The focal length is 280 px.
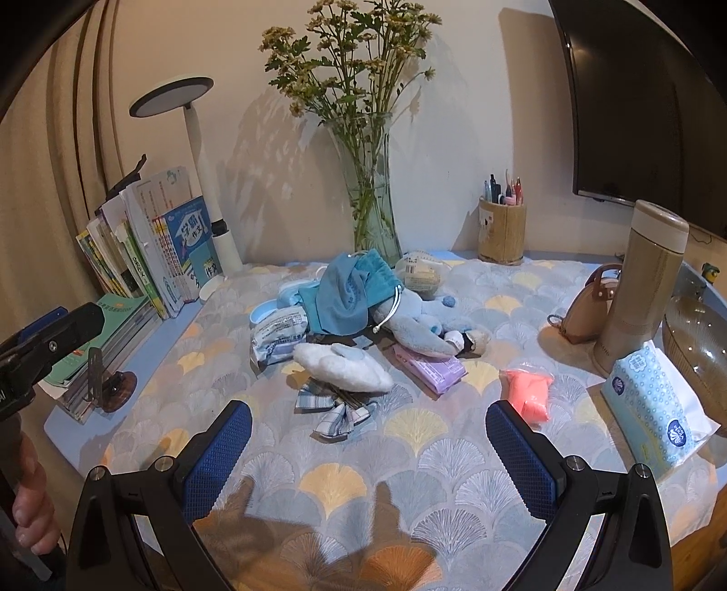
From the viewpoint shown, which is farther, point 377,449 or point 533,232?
point 533,232

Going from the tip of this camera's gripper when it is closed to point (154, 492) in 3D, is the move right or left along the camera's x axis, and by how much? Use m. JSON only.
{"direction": "left", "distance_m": 0.057}

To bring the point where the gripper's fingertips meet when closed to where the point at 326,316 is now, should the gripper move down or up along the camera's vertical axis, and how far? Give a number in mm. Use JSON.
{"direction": "up", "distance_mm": 44}

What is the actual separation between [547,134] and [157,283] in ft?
2.708

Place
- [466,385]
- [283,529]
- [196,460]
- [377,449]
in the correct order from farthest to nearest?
[466,385] → [377,449] → [283,529] → [196,460]

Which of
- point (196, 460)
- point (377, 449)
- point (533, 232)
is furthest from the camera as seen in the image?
point (533, 232)

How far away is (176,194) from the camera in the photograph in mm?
478

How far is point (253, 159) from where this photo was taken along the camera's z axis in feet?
1.574

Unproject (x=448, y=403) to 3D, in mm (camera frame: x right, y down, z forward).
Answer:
(80, 79, 259)

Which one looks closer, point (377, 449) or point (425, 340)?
point (377, 449)

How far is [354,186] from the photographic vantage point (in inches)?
17.42

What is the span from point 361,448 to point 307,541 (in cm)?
9.7

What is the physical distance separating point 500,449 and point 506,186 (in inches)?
20.87

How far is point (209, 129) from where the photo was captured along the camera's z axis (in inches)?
17.08

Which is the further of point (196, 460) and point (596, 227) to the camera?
point (596, 227)

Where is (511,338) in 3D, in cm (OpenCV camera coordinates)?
(18.0, 1.9, 31.5)

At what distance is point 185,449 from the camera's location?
2.69 inches

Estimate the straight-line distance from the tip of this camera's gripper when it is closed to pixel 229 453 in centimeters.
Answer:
6.8

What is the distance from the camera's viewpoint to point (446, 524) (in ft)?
0.540

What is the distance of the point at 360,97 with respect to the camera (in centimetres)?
32.7

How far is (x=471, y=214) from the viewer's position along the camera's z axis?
0.507 meters

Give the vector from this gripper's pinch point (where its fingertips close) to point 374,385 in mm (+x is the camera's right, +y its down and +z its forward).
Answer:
(6, 19, 114)

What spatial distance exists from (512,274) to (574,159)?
25.1 centimetres

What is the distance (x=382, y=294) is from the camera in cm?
31.4

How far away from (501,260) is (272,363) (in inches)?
16.52

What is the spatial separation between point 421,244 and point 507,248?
0.598 feet

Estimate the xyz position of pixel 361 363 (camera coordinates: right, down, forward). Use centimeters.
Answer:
(-0.5, 3.7, 25.0)
